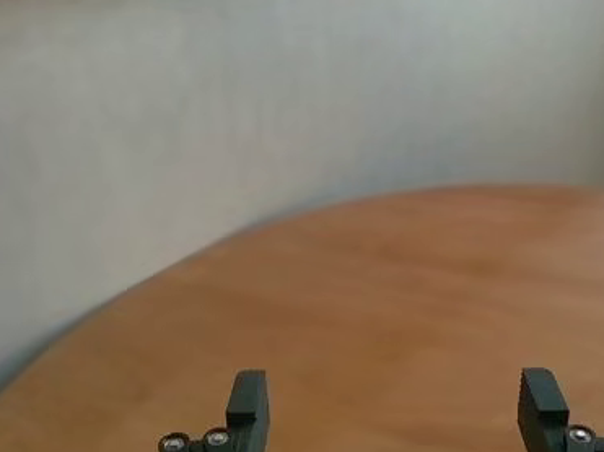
Question: What's the camera's distance to the point at (132,360)?
Answer: 43.9 centimetres

Question: Estimate the distance between the camera and the point at (562,194).
Answer: 52.6 centimetres

Question: Give the depth of the point at (10,168) relative to the camera.
Answer: 44.3 centimetres

Question: Is the point at (341,382) nearer than 24 centimetres to the camera or not? Write 1 for yes and 0 for no.
Answer: 0

Question: At what distance from the camera does the point at (28,278) appear?
Answer: 47.2 centimetres

